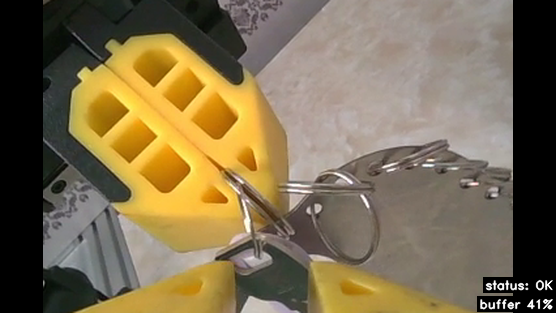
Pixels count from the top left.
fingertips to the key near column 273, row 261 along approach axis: 25 mm
